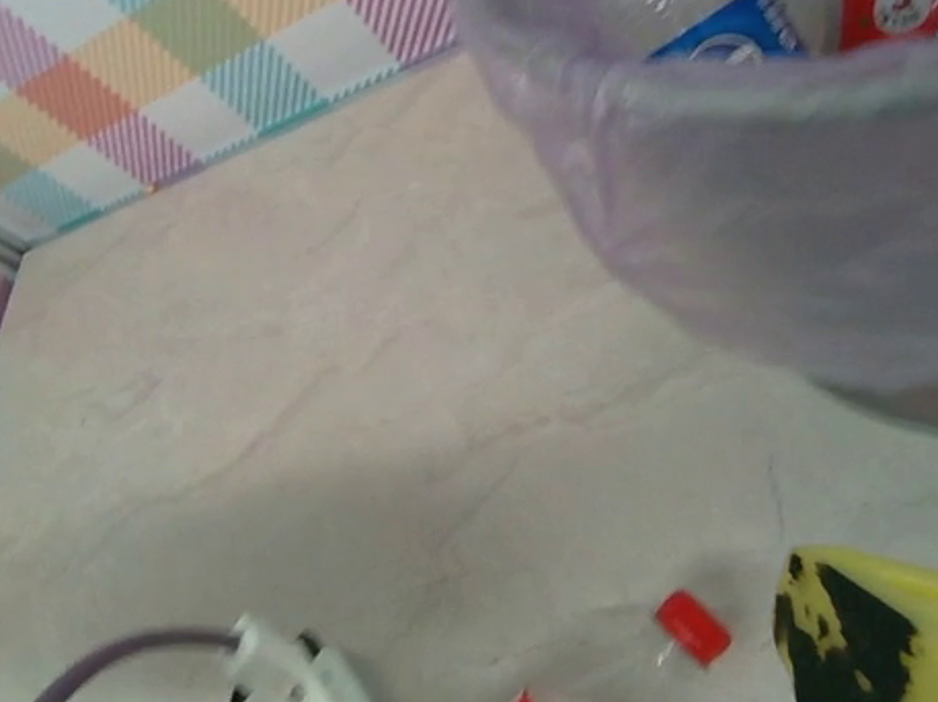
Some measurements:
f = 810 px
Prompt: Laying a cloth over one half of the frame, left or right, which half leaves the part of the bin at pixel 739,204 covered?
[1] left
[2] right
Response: [2] right

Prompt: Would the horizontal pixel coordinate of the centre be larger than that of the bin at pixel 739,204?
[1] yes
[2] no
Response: [2] no

